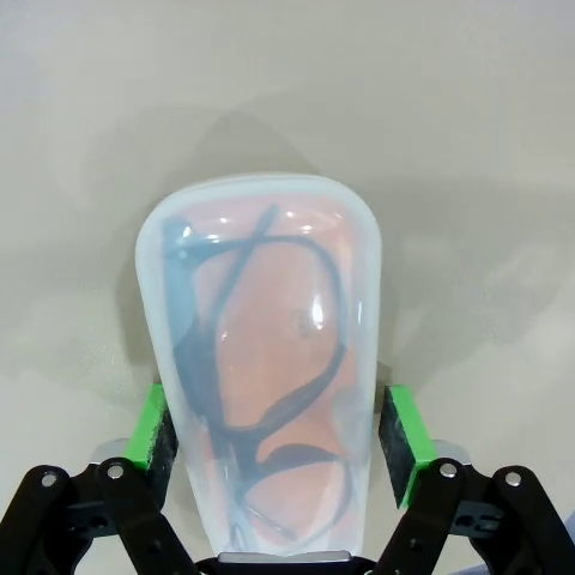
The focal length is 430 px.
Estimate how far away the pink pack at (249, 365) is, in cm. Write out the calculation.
Actual size: about 6.3 cm
Opposite edges: (158, 365), (374, 365)
Size in pixels = 374 - 158 = 216 px
Distance from the camera = focal length * actual size / size in pixels = 430 * 6.3 / 216 = 12.5 cm
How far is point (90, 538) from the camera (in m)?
0.090
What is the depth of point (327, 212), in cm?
11.0
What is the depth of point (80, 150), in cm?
11.0
